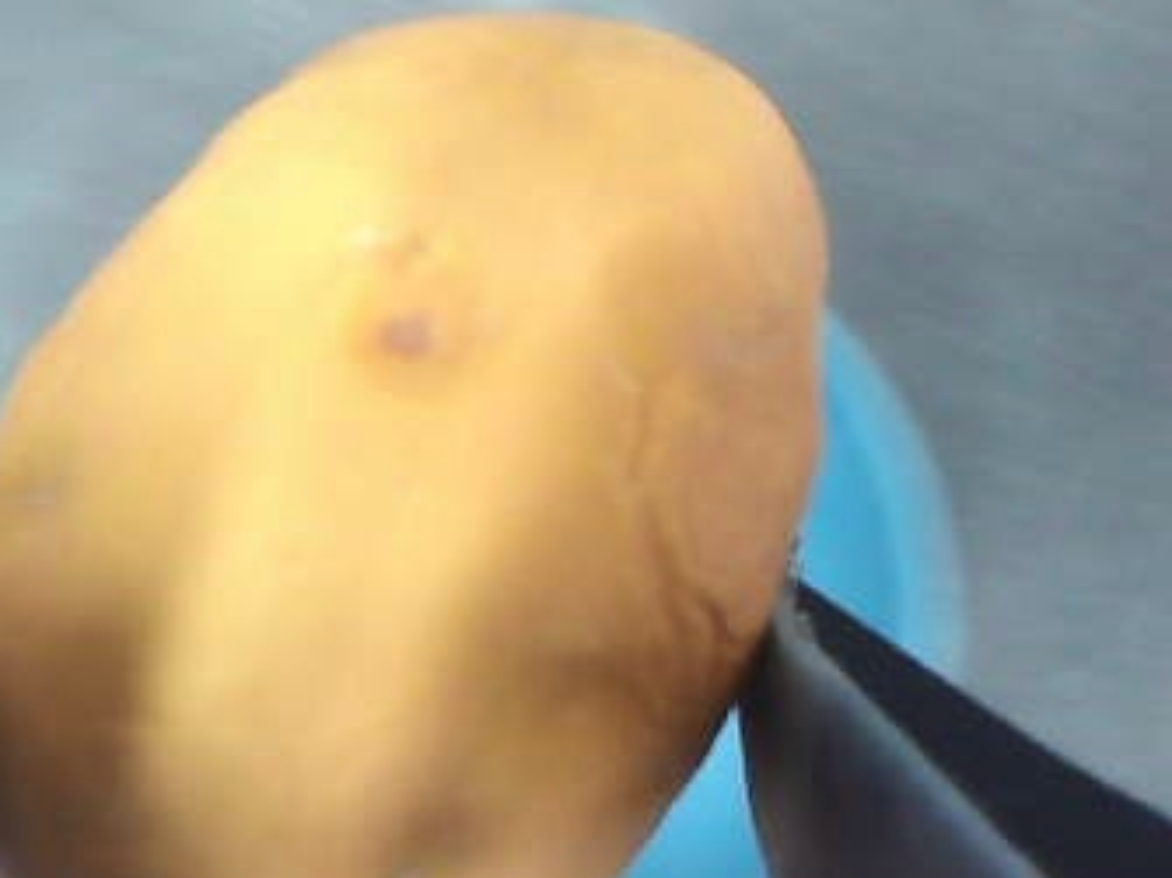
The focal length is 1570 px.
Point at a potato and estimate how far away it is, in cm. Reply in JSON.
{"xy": [400, 466], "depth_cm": 9.6}
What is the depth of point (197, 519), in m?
0.098
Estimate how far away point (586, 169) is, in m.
0.106
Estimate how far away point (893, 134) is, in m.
0.299
